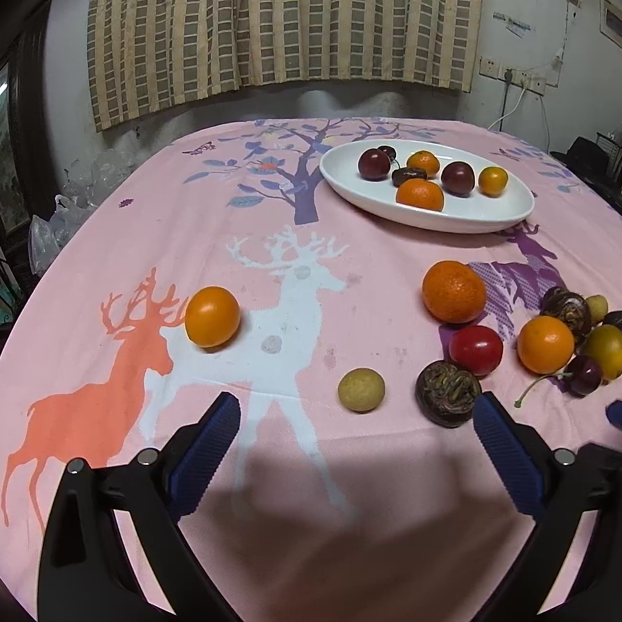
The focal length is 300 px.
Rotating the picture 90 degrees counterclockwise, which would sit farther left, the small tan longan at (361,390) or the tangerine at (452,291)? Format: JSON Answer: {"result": "the tangerine"}
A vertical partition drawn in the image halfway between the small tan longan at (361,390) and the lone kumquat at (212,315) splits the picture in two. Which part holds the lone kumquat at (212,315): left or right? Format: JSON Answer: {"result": "left"}
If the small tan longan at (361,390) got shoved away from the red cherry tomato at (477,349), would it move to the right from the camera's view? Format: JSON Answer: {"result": "no"}
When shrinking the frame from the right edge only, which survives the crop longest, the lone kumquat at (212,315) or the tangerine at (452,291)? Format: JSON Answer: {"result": "the lone kumquat"}
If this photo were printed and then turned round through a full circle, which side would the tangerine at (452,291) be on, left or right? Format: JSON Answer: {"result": "right"}
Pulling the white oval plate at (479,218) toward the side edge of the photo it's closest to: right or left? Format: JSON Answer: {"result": "right"}
